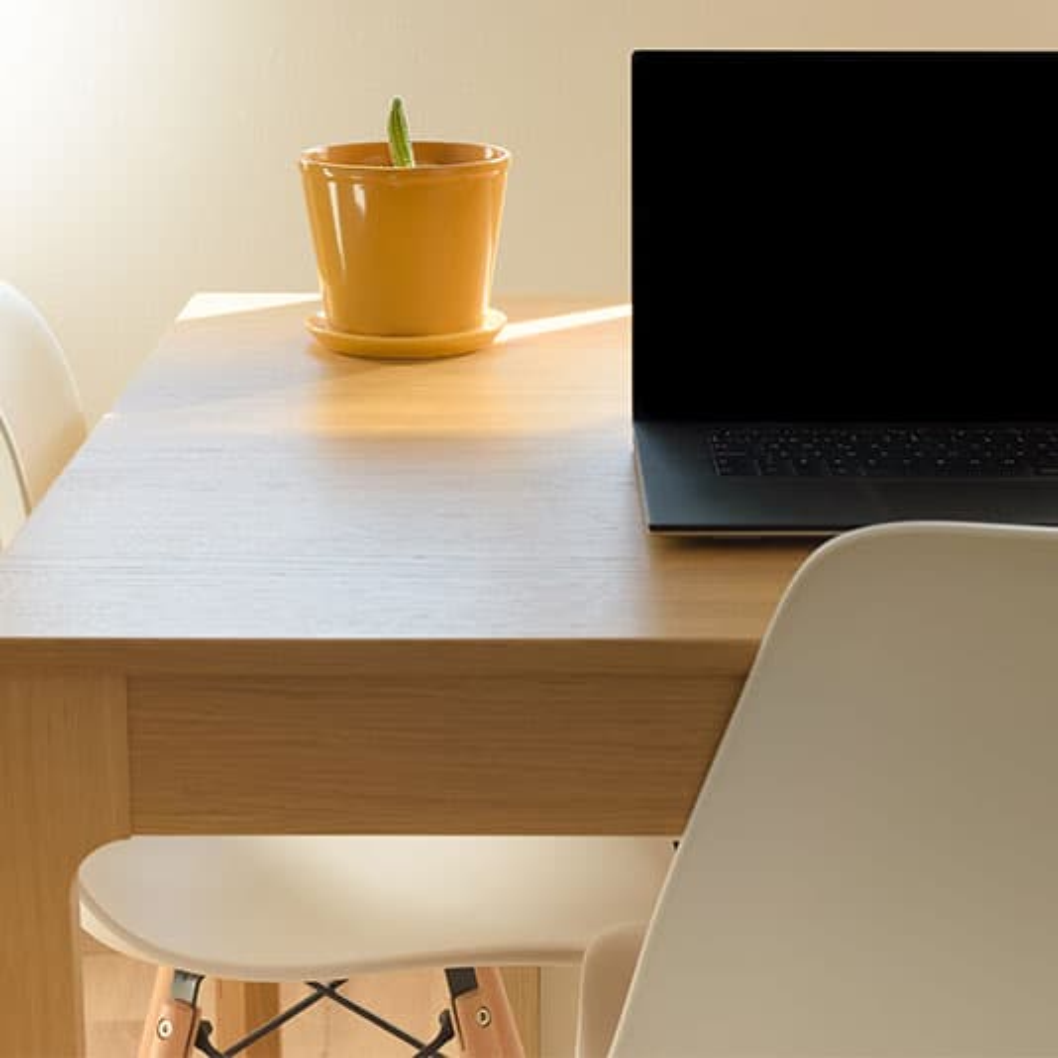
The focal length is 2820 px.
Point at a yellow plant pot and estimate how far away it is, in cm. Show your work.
Position in the image: (405, 236)
Opposite edges: (367, 335), (440, 143)
Size in the image = √((440 − 367)² + (335 − 143)²) = 205 px
Actual size ≈ 13.7 cm
Depth = focal length × actual size ÷ size in the image = 2820 × 13.7 ÷ 205 = 188.5 cm
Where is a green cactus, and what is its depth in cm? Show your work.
Position in the image: (401, 135)
Opposite edges: (395, 96), (405, 167)
Size in the image = √((405 − 395)² + (167 − 96)²) = 72 px
Actual size ≈ 4.9 cm
Depth = focal length × actual size ÷ size in the image = 2820 × 4.9 ÷ 72 = 191.9 cm
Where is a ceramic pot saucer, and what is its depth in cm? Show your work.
Position in the image: (407, 343)
Opposite edges: (319, 341), (498, 333)
Size in the image = √((498 − 319)² + (341 − 333)²) = 179 px
Actual size ≈ 12.0 cm
Depth = focal length × actual size ÷ size in the image = 2820 × 12.0 ÷ 179 = 189.1 cm
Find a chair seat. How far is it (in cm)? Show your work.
Position in the image: (365, 900)
Opposite edges: (84, 908), (658, 888)
Size in the image = √((658 − 84)² + (908 − 888)²) = 574 px
Actual size ≈ 36.4 cm
Depth = focal length × actual size ÷ size in the image = 2820 × 36.4 ÷ 574 = 178.8 cm
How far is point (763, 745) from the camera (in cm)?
130.9
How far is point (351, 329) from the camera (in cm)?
190.5
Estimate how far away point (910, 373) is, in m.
1.741
